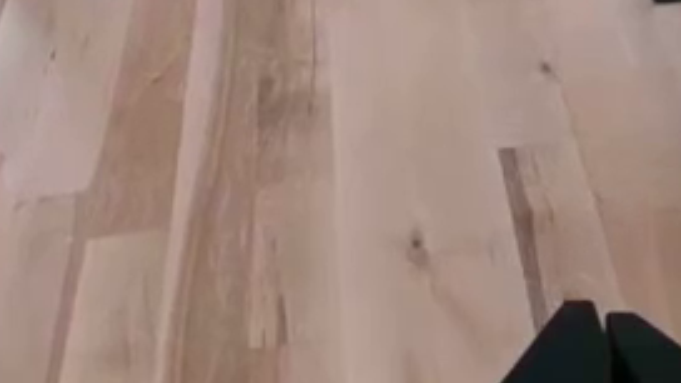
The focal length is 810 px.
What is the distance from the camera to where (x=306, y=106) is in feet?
1.63

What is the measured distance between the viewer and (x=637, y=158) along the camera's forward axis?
1.375 feet

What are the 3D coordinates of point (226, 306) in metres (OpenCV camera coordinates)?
(-0.053, 0.057, 0.418)

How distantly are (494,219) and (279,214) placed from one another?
11.5cm

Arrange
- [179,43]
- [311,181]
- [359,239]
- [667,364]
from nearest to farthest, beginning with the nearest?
[667,364]
[359,239]
[311,181]
[179,43]

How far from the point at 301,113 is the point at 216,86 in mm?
62

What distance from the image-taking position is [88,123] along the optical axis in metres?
0.52

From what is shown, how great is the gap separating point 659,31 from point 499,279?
0.674 ft

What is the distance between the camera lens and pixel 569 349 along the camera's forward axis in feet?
0.28

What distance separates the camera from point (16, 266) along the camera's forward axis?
1.522 feet

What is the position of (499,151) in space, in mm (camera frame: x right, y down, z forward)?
(88, -22, 444)

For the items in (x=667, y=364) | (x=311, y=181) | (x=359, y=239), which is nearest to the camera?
(x=667, y=364)

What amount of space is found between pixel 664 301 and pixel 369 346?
141 mm

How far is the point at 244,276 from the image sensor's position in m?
0.43

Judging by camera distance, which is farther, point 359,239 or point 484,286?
point 359,239

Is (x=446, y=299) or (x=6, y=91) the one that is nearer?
(x=446, y=299)

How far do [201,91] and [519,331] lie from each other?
0.26 meters

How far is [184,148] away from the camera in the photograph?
49.4cm

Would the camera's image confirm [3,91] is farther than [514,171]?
Yes

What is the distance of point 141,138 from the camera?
0.51 metres

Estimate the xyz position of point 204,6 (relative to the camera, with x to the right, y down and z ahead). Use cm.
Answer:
(-8.7, -12.3, 57.7)

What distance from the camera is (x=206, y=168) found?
0.48 m

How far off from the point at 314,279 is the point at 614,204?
0.518ft
